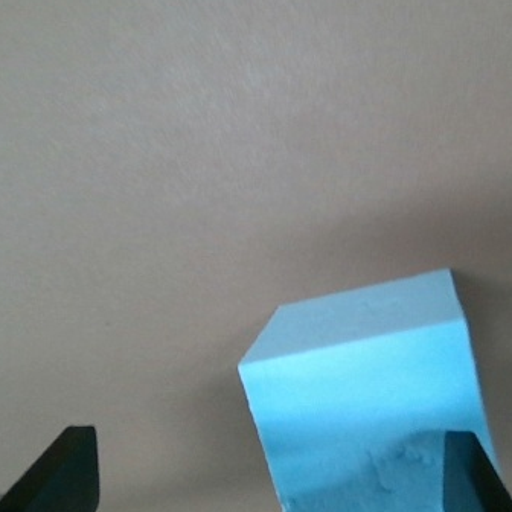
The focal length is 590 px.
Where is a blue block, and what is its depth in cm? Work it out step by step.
Location: (357, 377)
Endpoints: (264, 447), (481, 398)
Size in pixels = √((481 − 264)² + (447 − 398)²) = 222 px
Real size ≈ 5.7 cm
Distance = focal length × real size ÷ size in pixels = 590 × 5.7 ÷ 222 = 15.1 cm
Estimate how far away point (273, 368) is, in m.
0.151
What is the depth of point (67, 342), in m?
0.232
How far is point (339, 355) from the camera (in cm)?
14.8
